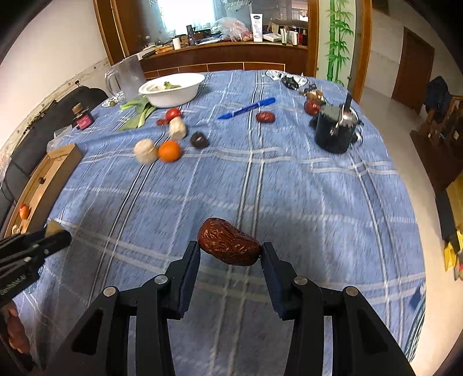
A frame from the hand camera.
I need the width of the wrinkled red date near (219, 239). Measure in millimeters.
23 mm
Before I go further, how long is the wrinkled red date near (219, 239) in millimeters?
44 mm
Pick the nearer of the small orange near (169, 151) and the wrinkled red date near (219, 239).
the wrinkled red date
